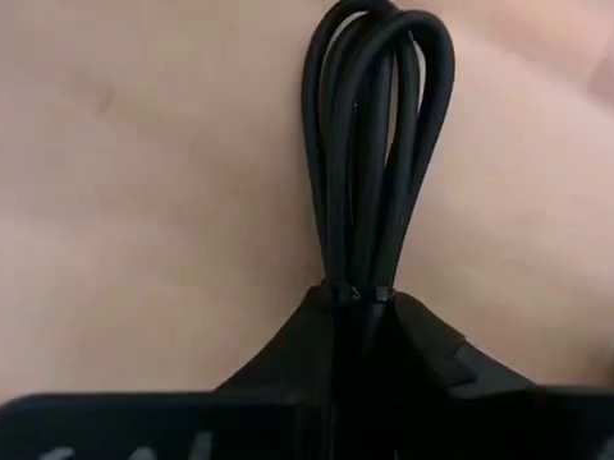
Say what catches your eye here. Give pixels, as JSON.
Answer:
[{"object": "looped black cable", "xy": [375, 141]}]

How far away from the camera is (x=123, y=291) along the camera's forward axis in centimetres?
10.8

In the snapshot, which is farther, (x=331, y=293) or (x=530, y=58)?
(x=530, y=58)

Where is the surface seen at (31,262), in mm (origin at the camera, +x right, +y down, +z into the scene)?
(-69, 8, 106)

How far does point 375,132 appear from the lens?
9.3cm

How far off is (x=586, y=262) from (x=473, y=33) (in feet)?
0.247

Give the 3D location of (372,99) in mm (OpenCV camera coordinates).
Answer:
(15, -30, 93)

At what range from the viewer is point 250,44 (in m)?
0.107

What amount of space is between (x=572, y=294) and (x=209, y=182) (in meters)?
0.111

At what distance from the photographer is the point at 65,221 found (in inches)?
4.16

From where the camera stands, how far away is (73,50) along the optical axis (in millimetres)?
103

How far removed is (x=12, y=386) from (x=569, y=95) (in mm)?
172

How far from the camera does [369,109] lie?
0.306 ft

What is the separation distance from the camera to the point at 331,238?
3.70 inches

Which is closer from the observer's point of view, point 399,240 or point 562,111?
point 399,240

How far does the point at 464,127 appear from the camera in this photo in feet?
0.375

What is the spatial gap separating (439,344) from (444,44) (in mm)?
67
